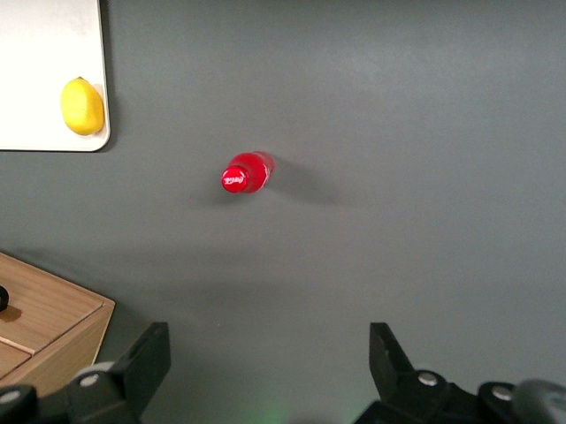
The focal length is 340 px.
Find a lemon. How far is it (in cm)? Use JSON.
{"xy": [81, 102], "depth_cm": 48.9}
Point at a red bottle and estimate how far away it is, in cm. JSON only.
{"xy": [248, 171], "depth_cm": 37.0}
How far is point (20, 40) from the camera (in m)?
0.519
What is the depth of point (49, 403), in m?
0.101
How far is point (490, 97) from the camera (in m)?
0.509
